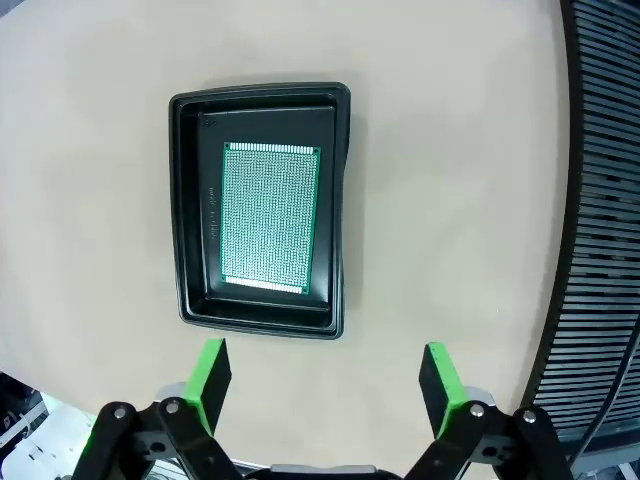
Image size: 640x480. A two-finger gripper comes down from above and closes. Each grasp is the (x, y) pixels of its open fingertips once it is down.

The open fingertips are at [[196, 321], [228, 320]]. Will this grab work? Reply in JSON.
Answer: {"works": false, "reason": "finger_hits_object"}

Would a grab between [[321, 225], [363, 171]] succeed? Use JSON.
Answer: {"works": false, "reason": "slips"}

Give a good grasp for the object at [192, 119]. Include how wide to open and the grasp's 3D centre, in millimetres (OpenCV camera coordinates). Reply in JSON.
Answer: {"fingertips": [[308, 205], [376, 191]], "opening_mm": 52, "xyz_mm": [18, -39, 266]}

